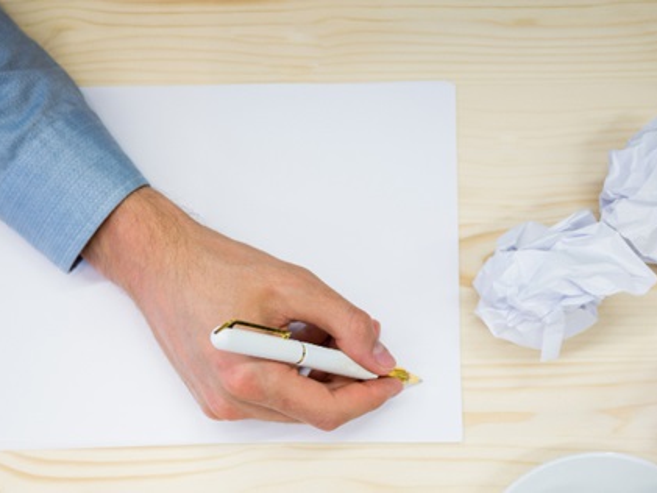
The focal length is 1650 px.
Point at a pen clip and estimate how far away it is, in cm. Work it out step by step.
Pixel: (253, 328)
Edge pixels: (214, 329), (291, 333)
Span in the image = sqrt((291 - 214)^2 + (333 - 329)^2) = 77 px
Actual span: about 4.0 cm
Distance = focal length * actual span / span in the image = 1650 * 4.0 / 77 = 85.7 cm
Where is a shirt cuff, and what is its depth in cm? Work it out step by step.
Pixel: (64, 186)
Edge pixels: (28, 241), (103, 127)
Span in the image = sqrt((103 - 28)^2 + (241 - 127)^2) = 136 px
Actual span: about 7.8 cm
Distance = focal length * actual span / span in the image = 1650 * 7.8 / 136 = 94.6 cm
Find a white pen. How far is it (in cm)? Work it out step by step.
Pixel: (292, 351)
Edge pixels: (211, 331), (420, 381)
Span in the image = sqrt((420 - 211)^2 + (381 - 331)^2) = 215 px
Actual span: about 11.2 cm
Distance = focal length * actual span / span in the image = 1650 * 11.2 / 215 = 86.0 cm
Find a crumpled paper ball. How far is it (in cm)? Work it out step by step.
Pixel: (556, 281)
Edge pixels: (476, 312), (631, 248)
Span in the image = sqrt((631 - 476)^2 + (312 - 248)^2) = 168 px
Actual span: about 9.5 cm
Distance = focal length * actual span / span in the image = 1650 * 9.5 / 168 = 93.3 cm
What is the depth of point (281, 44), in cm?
98.4
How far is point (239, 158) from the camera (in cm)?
97.4
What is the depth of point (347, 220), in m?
0.968
